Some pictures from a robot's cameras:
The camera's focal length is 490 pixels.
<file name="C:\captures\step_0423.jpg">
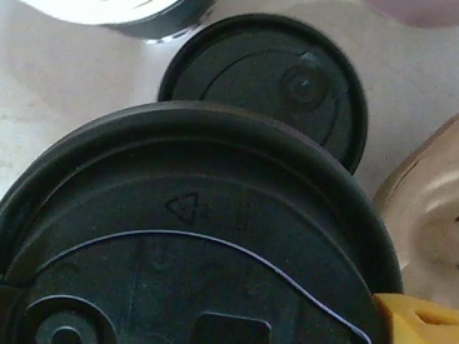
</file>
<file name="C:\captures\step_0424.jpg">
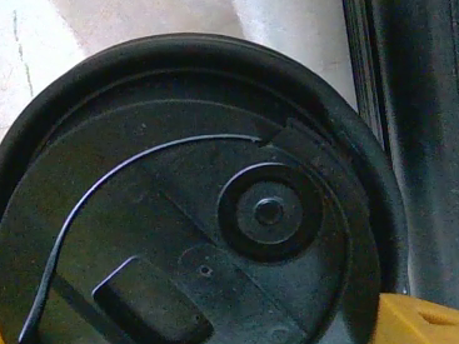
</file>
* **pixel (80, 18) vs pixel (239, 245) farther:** pixel (80, 18)
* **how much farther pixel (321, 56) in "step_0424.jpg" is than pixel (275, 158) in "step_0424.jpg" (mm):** 117
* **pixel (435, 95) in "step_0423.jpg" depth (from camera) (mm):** 259
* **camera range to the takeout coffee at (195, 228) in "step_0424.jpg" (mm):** 84
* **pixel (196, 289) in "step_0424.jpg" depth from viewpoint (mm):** 87
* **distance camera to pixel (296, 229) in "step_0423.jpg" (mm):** 85
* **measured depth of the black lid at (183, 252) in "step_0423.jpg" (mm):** 83
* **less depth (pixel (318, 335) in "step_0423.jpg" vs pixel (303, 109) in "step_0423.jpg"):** pixel (318, 335) in "step_0423.jpg"
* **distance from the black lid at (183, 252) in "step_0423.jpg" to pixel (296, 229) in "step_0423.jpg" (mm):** 19
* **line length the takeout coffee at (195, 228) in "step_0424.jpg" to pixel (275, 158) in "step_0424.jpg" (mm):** 18
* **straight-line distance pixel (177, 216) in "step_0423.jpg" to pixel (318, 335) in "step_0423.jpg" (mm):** 32
